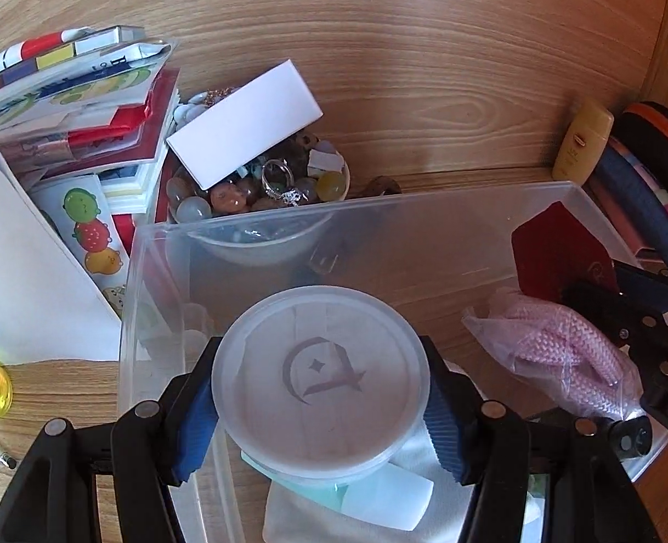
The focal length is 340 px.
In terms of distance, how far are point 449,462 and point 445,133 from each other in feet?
0.858

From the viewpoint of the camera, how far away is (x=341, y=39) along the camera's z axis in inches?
7.23

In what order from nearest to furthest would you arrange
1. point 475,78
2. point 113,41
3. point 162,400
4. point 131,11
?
point 162,400 → point 113,41 → point 131,11 → point 475,78

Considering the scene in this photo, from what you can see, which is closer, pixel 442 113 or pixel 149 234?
pixel 149 234

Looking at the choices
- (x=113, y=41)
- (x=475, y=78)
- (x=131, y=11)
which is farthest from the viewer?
(x=475, y=78)

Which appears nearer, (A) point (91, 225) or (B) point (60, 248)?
(B) point (60, 248)

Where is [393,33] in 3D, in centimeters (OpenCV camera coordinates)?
(4.2, -16.2, 18.6)

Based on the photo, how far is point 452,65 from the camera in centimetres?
21.3

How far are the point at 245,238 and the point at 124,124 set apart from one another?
0.078m

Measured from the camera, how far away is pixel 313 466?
79 mm

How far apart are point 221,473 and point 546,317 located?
0.500 ft

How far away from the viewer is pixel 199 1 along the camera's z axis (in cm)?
13.9

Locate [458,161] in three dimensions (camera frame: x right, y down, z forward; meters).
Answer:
(0.117, -0.101, 0.289)

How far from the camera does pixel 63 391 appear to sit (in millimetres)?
148

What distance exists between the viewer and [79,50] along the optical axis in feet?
0.330

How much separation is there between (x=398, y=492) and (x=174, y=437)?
7.5 centimetres

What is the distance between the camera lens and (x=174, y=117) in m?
0.154

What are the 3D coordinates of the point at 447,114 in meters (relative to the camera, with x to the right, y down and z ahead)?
(0.096, -0.129, 0.248)

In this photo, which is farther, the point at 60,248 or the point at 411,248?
the point at 411,248

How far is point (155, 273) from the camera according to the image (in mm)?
130

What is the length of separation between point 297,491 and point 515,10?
33.6cm

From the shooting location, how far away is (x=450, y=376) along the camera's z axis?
90 millimetres

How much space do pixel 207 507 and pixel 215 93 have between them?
21.6cm
